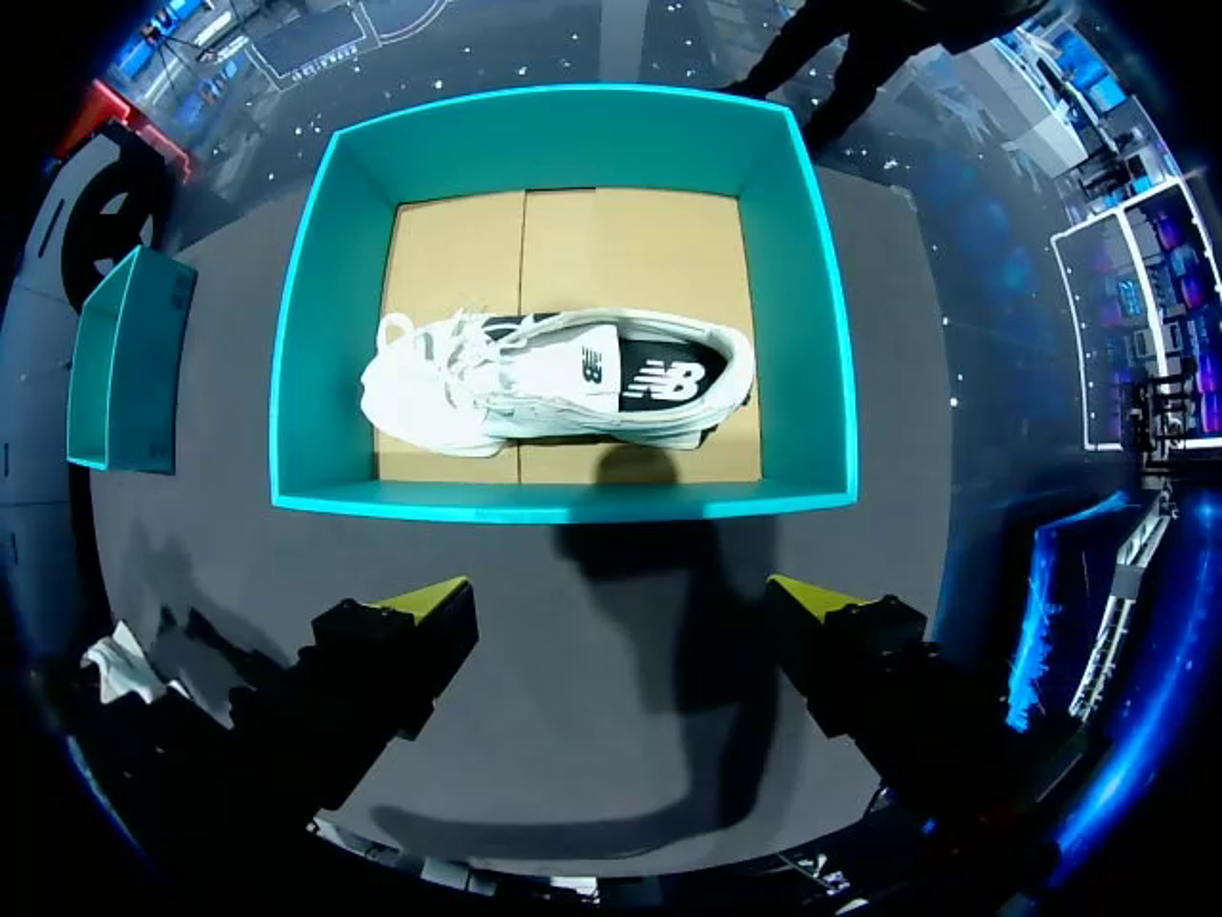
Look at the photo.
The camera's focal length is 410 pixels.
Could you tell me the width of the white sneaker at pixel (468, 383), in centimeters? Answer in JSON. Answer: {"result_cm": 7.5}
How far is the white tongue at pixel (575, 362) located from the white sneaker at pixel (468, 383), in centimeters? Answer in JSON. Answer: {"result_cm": 6.8}
Which is farther out, the shoebox at pixel (545, 199) or the white tongue at pixel (575, 362)? Answer in JSON. Answer: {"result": "shoebox"}
What is the depth value of the white sneaker at pixel (468, 383), in centimeters? Answer in JSON. Answer: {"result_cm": 23.8}
